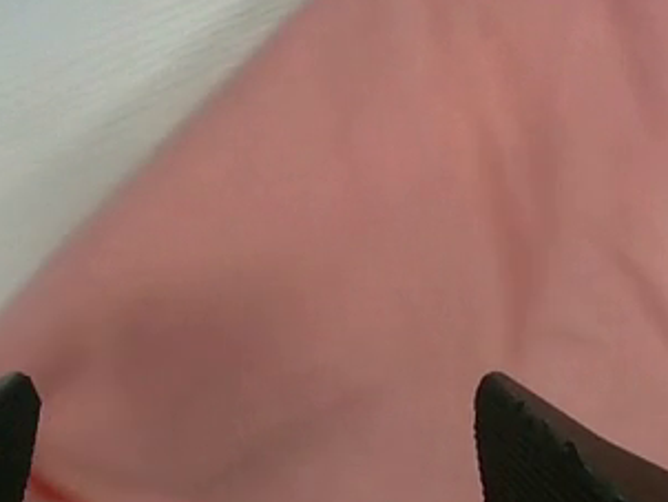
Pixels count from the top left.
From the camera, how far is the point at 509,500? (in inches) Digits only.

5.0

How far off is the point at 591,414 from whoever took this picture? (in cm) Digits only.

23.1

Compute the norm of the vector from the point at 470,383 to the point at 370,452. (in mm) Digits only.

32

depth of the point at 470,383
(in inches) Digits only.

8.9

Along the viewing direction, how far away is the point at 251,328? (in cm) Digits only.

22.3

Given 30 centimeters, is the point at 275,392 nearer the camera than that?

Yes.

